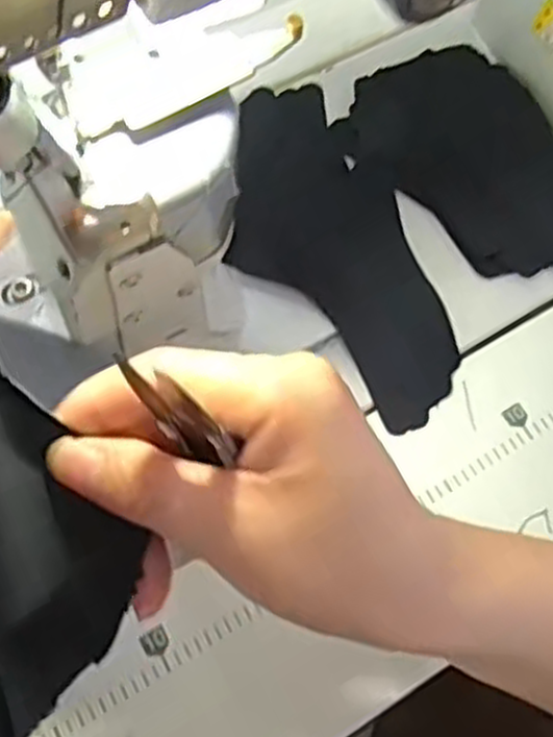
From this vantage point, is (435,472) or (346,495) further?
(435,472)

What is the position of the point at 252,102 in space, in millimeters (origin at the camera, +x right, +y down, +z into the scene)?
(-13, -146, 445)

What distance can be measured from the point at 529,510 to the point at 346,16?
30.4cm

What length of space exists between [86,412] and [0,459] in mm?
26

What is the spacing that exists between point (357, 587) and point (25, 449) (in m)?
0.100

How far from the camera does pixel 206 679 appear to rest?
1.199ft

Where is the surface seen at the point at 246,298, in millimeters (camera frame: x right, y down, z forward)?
(-15, -34, 404)

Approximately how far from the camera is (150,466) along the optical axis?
0.234 meters

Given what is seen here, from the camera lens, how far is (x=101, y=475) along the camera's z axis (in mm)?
235

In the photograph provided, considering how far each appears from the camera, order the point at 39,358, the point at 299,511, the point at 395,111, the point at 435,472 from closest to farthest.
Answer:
the point at 299,511 → the point at 39,358 → the point at 435,472 → the point at 395,111

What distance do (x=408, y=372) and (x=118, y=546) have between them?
20.2 centimetres

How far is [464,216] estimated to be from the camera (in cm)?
43.2

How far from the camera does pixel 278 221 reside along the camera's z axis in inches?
16.49

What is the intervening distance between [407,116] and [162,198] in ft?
0.803

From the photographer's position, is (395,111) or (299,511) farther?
(395,111)

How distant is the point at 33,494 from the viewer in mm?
238

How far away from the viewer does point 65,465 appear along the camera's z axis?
238 mm

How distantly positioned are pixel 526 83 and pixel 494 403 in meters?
0.184

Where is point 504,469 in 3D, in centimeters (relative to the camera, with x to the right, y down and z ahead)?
(11.1, 4.9, 40.0)

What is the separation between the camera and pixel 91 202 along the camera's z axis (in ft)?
0.777

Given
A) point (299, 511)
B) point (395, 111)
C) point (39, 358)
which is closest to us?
point (299, 511)

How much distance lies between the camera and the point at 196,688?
1.195 feet
